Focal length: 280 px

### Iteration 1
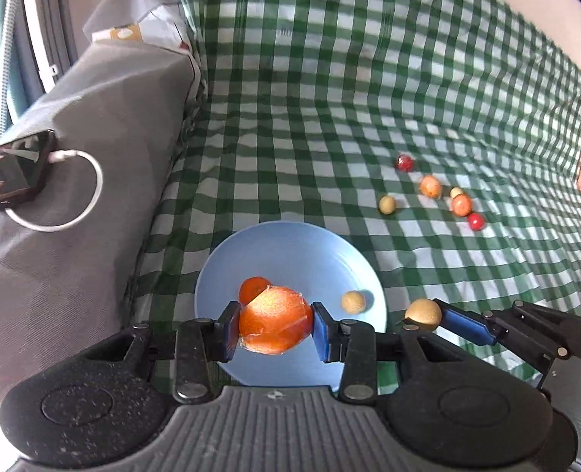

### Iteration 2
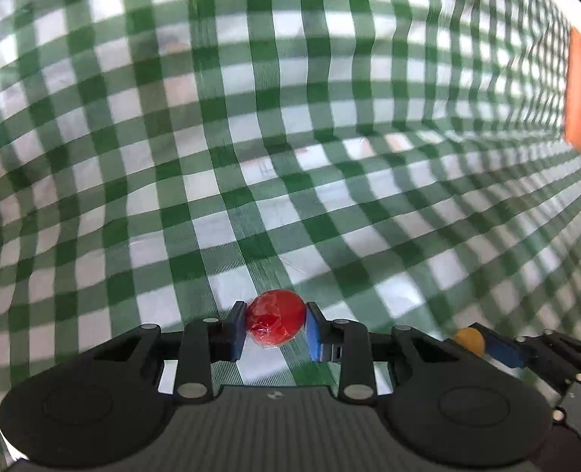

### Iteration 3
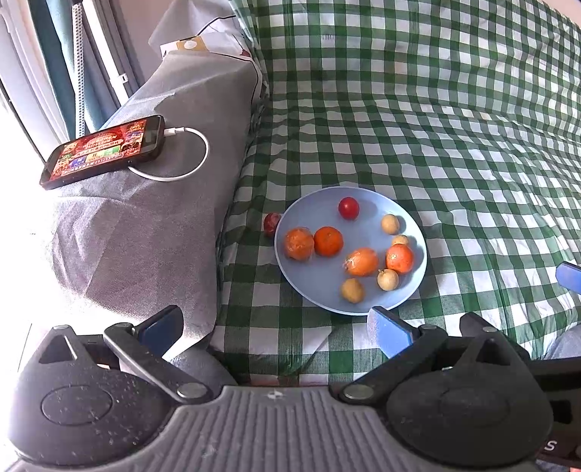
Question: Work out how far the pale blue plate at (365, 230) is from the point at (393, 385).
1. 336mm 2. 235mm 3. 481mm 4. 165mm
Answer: 1

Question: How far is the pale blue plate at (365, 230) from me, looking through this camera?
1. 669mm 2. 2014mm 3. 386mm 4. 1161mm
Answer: 3

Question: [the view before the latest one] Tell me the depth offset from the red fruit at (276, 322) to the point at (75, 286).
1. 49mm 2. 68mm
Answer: 2

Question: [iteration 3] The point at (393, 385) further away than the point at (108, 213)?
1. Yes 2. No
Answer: 2

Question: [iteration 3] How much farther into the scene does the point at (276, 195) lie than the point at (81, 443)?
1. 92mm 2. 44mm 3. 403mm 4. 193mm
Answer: 3

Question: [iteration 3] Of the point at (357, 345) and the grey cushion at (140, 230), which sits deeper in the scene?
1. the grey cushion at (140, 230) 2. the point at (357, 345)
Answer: 2

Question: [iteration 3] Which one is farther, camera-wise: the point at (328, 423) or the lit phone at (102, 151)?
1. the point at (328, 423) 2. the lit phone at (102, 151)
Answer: 2

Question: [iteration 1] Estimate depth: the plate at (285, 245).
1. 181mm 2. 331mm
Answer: 2

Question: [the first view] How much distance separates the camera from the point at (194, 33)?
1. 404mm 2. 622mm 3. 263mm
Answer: 1

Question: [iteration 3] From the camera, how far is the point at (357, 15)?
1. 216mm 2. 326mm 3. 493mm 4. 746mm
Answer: 3

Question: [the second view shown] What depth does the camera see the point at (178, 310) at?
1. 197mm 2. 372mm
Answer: 1

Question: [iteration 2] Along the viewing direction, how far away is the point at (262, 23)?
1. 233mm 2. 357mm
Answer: 1

